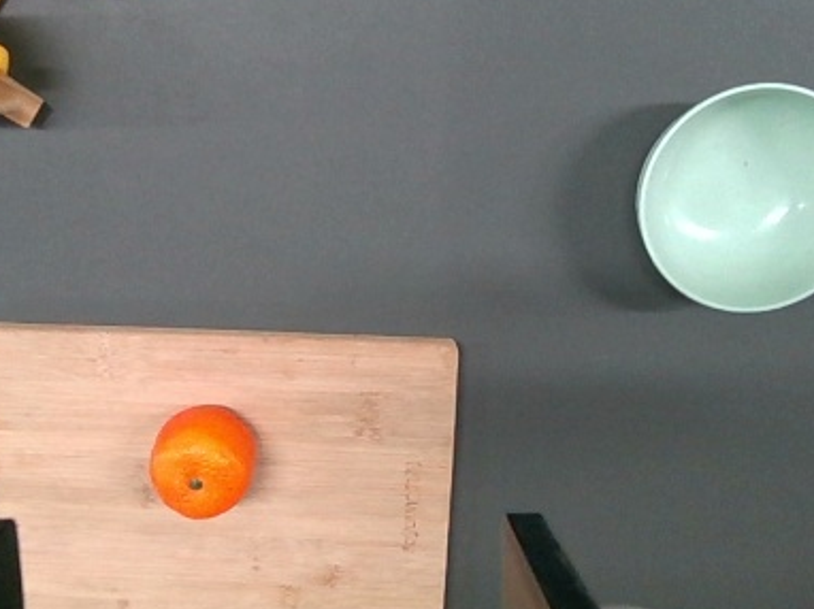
how wide is the orange, more than 2.9 cm? Answer yes or no.
Answer: yes
How much distance separates the camera from the orange? Round it. Use a full sentence.
Answer: The distance between the camera and the orange comes out to 52 cm.
